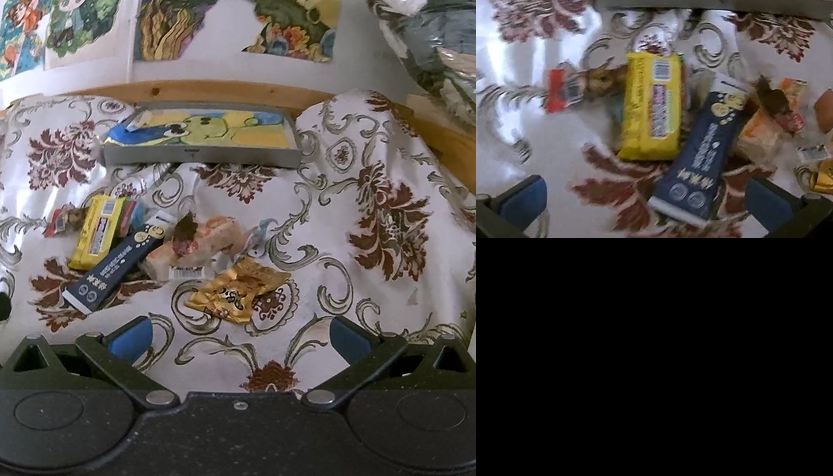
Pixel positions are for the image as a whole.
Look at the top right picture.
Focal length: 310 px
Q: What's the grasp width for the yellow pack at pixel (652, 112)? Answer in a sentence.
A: A grasp on the yellow pack at pixel (652, 112) requires a jaw opening of about 54 mm.
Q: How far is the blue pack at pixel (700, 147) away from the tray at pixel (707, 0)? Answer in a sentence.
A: The segment joining the blue pack at pixel (700, 147) and the tray at pixel (707, 0) has a length of 229 mm.
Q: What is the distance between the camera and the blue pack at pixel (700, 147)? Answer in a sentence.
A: The distance from the camera to the blue pack at pixel (700, 147) is 255 mm.
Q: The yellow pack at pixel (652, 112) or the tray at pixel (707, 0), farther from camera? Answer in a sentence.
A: Checking the yellow pack at pixel (652, 112) against the tray at pixel (707, 0), the farther from the camera turns out to be the tray.
